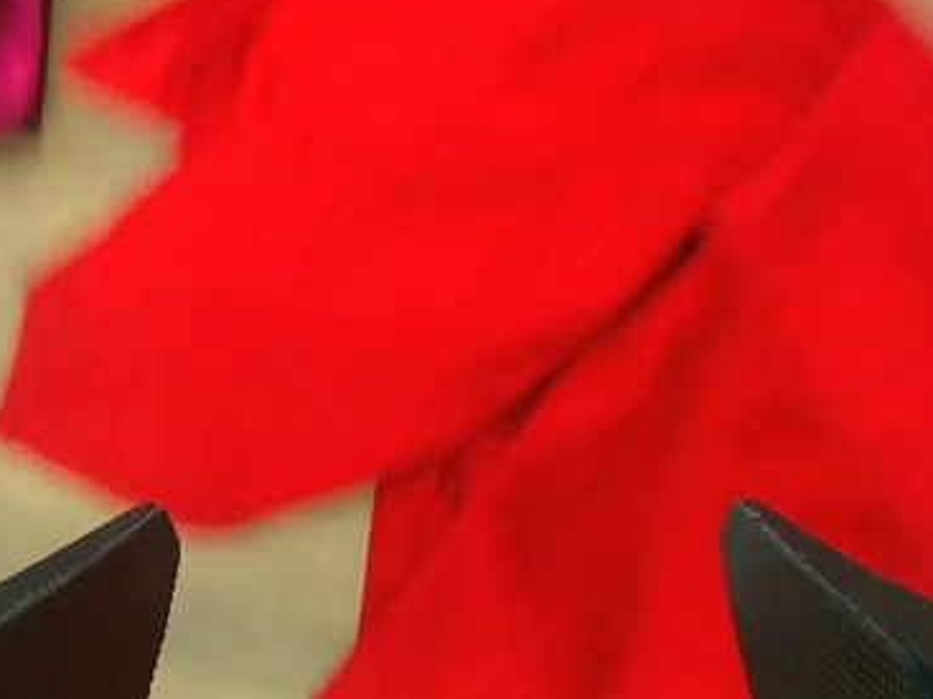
[request] Which way to the red cloth at x=580, y=222 from the tool tip, left or right?
A. right
B. left
[reply] A
[request] How far should I advance the hand so its fingertips are level with the red cloth at x=580, y=222?
A. 0.58 metres
B. 0.18 metres
C. 0.32 metres
D. 1.06 metres
[reply] B
